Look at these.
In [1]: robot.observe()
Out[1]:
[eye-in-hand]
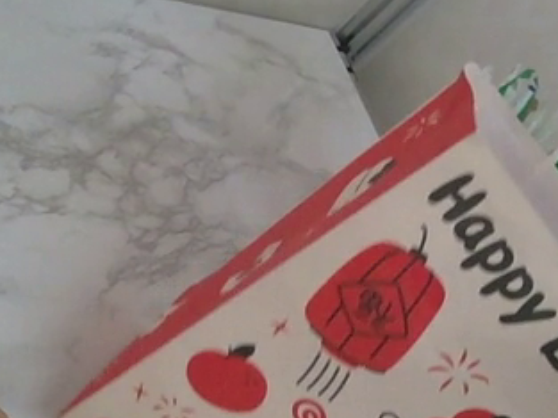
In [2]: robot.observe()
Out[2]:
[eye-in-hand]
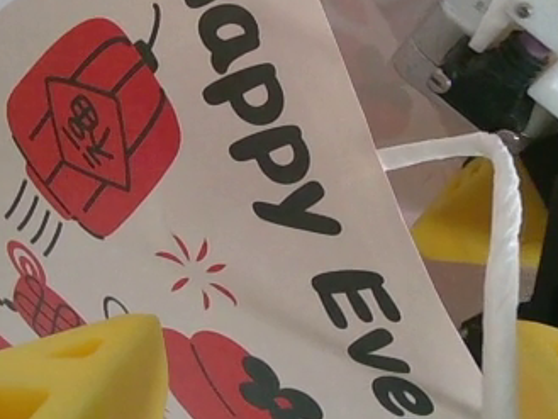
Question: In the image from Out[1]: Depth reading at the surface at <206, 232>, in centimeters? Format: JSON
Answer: {"result_cm": 53.7}

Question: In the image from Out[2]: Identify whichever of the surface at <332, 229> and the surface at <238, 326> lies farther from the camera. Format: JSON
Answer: {"result": "surface at <238, 326>"}

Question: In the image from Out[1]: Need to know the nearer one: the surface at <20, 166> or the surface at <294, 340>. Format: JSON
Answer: {"result": "surface at <294, 340>"}

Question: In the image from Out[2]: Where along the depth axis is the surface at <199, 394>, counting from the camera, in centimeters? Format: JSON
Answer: {"result_cm": 21.5}

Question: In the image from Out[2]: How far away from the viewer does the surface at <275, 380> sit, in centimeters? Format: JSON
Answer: {"result_cm": 19.1}

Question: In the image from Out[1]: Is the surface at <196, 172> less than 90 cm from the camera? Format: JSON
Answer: {"result": true}

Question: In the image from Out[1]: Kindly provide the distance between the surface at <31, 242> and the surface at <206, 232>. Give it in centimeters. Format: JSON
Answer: {"result_cm": 13.8}

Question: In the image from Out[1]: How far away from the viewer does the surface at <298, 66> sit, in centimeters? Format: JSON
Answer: {"result_cm": 73.5}

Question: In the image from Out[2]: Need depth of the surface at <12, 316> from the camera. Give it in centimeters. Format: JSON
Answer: {"result_cm": 24.8}

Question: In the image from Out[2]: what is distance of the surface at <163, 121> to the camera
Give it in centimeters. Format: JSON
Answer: {"result_cm": 16.7}

